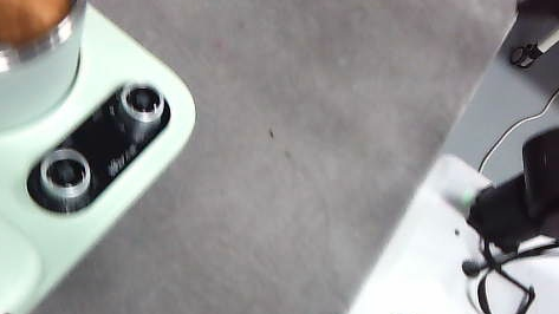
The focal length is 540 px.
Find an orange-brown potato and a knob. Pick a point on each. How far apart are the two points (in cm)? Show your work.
Orange-brown potato: pixel (12, 0), depth ≈ 33.5 cm
Knob: pixel (141, 108), depth ≈ 40.4 cm
Gap in the image plane ≈ 8.9 cm
Depth gap = 40.4 - 33.5 = 6.9 cm
Total distance = √(gap in the image plane² + depth gap²) = √(8.9² + 6.9²) = 11.3 cm
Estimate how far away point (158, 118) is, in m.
0.409
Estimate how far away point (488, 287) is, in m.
0.509
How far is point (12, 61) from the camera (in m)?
0.313
